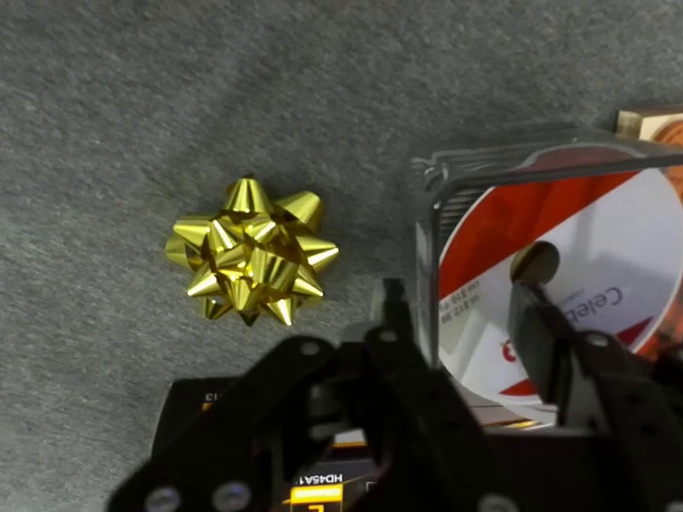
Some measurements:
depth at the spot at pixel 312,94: 212 mm
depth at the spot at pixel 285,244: 220 mm
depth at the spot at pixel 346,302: 257 mm
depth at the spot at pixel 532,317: 151 mm
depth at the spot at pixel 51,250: 235 mm
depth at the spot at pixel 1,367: 259 mm
